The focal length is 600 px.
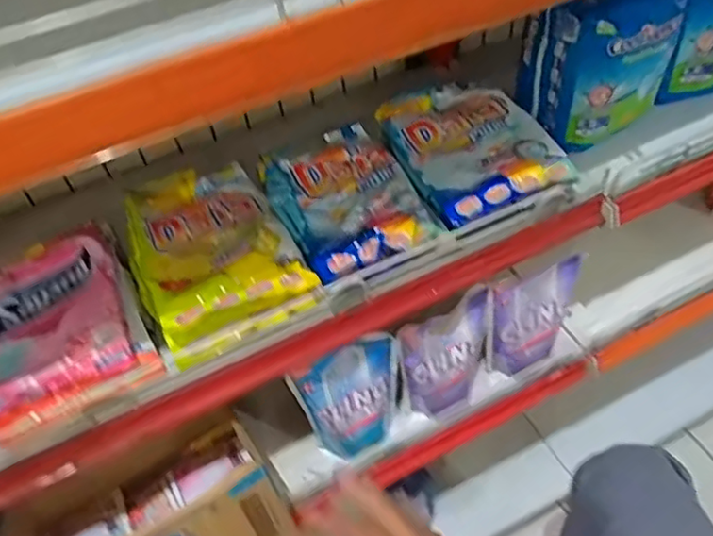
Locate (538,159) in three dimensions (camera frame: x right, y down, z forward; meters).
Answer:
(0.188, -0.112, 0.622)

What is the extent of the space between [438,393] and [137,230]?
39.3cm

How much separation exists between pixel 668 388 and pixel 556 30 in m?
1.08

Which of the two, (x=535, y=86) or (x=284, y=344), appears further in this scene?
(x=535, y=86)

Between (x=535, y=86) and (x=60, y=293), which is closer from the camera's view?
(x=60, y=293)

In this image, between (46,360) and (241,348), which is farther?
(241,348)

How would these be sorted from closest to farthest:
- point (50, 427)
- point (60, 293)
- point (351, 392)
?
point (50, 427)
point (60, 293)
point (351, 392)

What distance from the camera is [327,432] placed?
0.71m

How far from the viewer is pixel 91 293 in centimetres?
57.8

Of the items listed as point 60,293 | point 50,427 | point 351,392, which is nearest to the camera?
point 50,427

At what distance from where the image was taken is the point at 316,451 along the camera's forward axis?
77.4 centimetres

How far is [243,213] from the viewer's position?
2.115ft

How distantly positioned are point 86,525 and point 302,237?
1.412ft

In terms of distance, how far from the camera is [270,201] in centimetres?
64.3

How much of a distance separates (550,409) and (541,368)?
2.343 ft

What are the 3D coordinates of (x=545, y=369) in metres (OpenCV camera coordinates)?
(0.249, 0.134, 0.794)

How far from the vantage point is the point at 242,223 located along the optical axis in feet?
2.06

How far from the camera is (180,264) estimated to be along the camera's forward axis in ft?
1.92

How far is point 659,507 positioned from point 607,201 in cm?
32.2

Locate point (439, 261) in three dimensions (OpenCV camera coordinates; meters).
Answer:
(0.084, -0.006, 0.610)

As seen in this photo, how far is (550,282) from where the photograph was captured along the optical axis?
718 mm

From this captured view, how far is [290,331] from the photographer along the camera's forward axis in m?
0.59

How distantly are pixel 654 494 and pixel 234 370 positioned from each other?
45.3 cm
